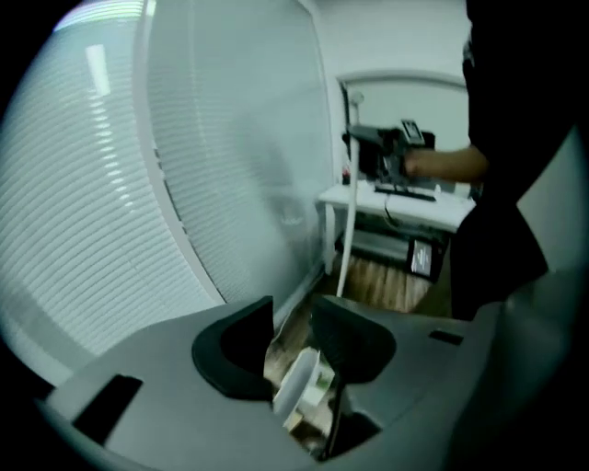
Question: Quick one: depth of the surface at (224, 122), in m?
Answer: 0.346 meters

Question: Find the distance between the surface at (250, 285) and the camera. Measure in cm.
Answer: 62.0 centimeters

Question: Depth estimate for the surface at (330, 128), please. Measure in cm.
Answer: 94.8 centimeters

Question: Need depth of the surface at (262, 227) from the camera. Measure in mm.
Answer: 606 millimeters

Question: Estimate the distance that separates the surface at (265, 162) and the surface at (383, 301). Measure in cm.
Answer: 128.1 centimeters

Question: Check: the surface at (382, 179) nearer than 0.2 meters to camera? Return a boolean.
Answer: false

